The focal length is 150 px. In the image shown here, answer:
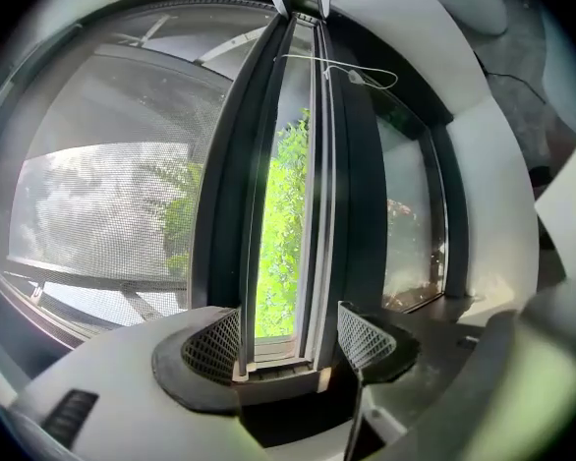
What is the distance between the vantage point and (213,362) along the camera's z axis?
0.07 metres

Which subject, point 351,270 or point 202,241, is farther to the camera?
point 351,270

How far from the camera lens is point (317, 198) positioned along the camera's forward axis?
0.13m

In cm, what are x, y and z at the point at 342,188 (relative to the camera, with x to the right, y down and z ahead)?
(4.7, -3.7, 12.2)

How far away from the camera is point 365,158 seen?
15.1cm

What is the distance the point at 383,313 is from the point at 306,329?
0.233 ft

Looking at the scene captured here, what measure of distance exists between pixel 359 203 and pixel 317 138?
8.1cm

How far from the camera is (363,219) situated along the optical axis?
143 mm

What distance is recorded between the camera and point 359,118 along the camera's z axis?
157 mm

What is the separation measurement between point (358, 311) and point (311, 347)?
60mm

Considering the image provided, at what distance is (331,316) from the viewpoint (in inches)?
4.37

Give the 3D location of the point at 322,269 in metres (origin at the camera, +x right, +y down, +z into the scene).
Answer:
(0.029, 0.032, 0.119)

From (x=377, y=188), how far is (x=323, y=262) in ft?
0.37

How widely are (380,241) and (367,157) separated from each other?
99 mm

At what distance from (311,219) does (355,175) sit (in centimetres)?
7.1

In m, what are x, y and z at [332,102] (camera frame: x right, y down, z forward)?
(0.048, -0.140, 0.130)

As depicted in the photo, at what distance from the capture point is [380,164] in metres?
0.16

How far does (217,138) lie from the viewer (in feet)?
0.37

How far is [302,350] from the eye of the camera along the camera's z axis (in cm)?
11.8
